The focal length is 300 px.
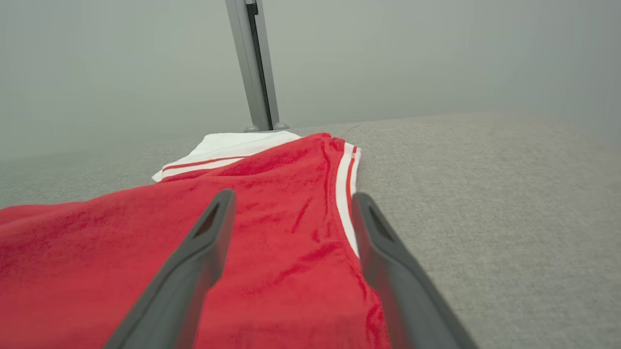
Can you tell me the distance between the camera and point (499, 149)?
29.1 centimetres

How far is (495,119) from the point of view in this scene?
1.164 ft

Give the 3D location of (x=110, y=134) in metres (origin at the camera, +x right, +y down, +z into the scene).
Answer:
(-0.480, -0.098, 0.682)

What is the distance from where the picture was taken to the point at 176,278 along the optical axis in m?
0.067

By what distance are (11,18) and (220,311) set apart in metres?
0.773

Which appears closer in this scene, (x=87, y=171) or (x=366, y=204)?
(x=366, y=204)

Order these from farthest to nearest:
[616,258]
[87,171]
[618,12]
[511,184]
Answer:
1. [618,12]
2. [87,171]
3. [511,184]
4. [616,258]

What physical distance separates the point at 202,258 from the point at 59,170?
382 millimetres

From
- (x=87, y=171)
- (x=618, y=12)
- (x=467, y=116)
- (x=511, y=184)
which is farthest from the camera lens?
(x=618, y=12)

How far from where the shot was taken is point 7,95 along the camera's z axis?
62.7 centimetres

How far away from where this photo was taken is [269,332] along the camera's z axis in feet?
0.468

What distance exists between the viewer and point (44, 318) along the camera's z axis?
155 millimetres

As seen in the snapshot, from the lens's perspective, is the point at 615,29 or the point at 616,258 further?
the point at 615,29

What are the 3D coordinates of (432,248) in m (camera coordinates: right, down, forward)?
(0.078, 0.048, 0.190)

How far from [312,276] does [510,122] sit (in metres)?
0.311

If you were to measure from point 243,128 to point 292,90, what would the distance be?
0.144 metres

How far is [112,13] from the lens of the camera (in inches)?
21.29

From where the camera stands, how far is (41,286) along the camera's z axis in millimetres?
168

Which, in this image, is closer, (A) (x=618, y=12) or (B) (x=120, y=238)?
(B) (x=120, y=238)

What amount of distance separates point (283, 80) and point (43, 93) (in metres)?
0.548

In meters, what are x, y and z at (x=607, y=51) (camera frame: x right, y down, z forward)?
(0.571, -0.237, 0.568)

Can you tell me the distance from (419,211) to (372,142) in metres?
0.121

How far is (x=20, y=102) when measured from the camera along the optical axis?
0.636 m
